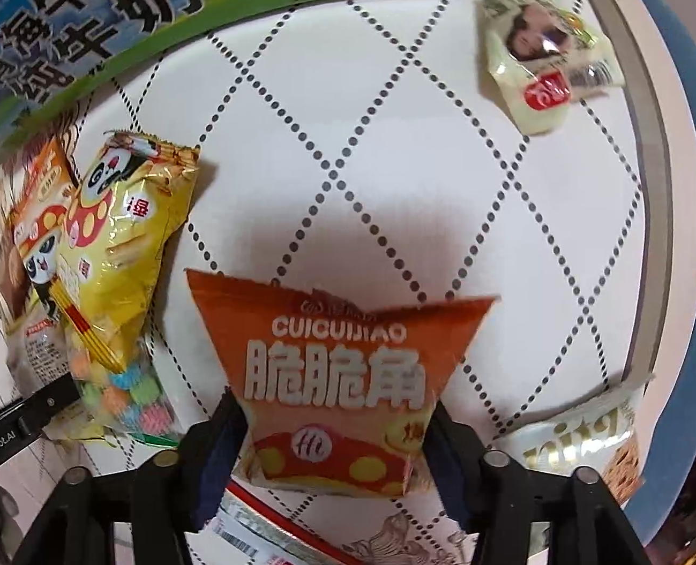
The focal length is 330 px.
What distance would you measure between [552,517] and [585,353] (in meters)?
0.076

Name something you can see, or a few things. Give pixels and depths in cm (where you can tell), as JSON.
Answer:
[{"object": "white packet", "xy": [584, 437], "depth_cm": 10.4}, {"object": "candies", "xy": [124, 398], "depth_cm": 14.2}, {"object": "yellow panda packet", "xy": [123, 233], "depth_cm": 11.0}, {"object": "table", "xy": [386, 132], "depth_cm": 11.6}, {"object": "pale green packet", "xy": [541, 51]}, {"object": "orange triangular snack bag", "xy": [337, 367]}]

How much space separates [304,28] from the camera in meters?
0.114

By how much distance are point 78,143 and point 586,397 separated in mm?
307

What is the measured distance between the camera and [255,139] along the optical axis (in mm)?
123

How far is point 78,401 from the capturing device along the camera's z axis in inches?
5.87

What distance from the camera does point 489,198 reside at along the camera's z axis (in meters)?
0.112

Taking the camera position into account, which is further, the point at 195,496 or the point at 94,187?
the point at 94,187

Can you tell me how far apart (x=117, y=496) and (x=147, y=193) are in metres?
0.107

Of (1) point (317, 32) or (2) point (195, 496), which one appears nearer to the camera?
(2) point (195, 496)

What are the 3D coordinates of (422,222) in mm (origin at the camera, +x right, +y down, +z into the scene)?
(27, -22, 117)

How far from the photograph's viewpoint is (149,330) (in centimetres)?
14.4

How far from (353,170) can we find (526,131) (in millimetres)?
70

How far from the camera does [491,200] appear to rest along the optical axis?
11.2cm

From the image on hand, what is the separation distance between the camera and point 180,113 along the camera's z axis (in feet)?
0.420

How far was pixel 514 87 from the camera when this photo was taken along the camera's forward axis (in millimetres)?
90

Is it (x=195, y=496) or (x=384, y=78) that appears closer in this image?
(x=195, y=496)

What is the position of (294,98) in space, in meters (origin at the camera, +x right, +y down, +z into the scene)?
(-0.020, -0.075, 0.119)
